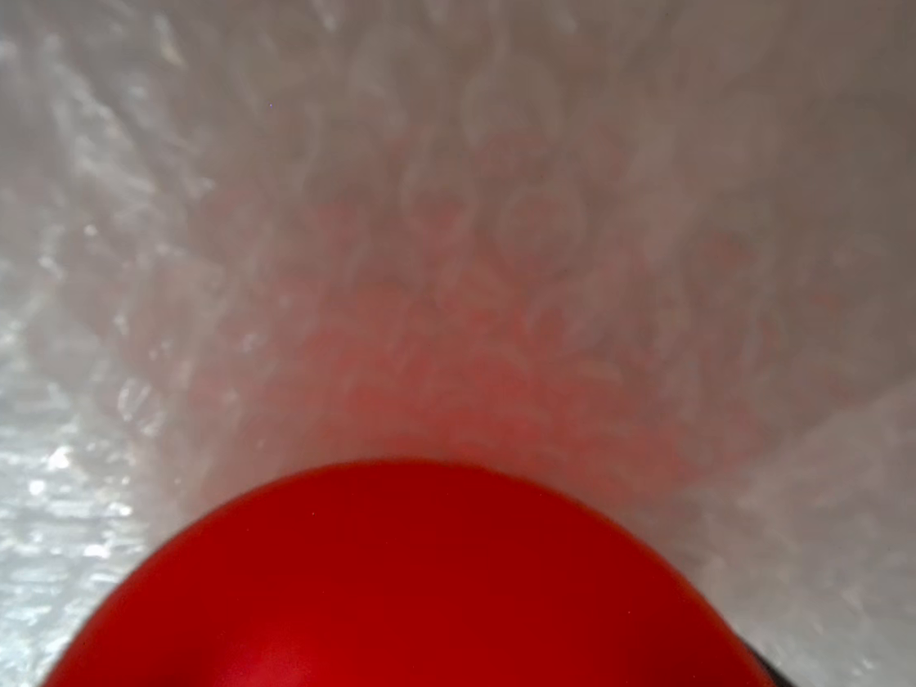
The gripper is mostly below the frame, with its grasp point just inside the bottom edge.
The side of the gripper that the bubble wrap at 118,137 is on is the left.
